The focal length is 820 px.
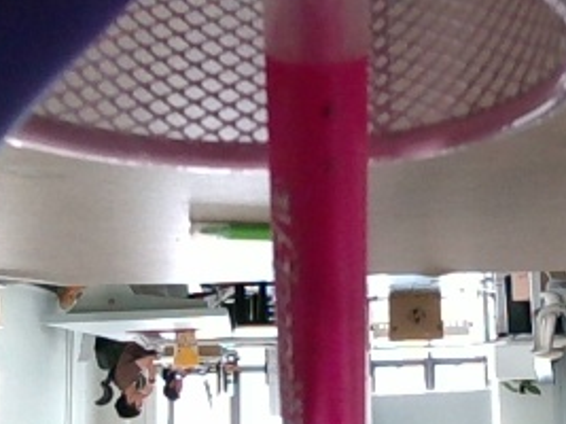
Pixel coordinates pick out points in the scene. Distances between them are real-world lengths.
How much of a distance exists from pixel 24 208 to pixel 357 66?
61.3 centimetres

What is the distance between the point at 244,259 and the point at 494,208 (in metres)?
0.35

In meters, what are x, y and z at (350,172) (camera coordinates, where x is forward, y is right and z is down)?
(0.108, 0.009, -0.005)

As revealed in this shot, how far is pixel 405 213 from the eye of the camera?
71.7 centimetres

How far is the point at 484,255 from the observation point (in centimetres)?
100.0

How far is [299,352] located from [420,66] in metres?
0.05

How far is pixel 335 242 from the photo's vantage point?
113 millimetres

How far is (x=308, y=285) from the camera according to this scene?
4.59 inches

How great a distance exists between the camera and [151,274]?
3.575ft

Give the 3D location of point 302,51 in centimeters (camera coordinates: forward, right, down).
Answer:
(10.0, 0.3, -1.9)

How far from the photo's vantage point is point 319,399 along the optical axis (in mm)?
126

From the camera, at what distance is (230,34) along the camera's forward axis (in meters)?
0.13

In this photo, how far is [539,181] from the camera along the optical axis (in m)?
0.59

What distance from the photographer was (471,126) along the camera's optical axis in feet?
0.40

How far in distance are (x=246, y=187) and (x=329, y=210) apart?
50.7 centimetres

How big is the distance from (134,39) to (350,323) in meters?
0.05

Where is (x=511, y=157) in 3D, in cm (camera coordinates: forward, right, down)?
(52.8, 15.1, -3.6)

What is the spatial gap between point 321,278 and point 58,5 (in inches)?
1.96
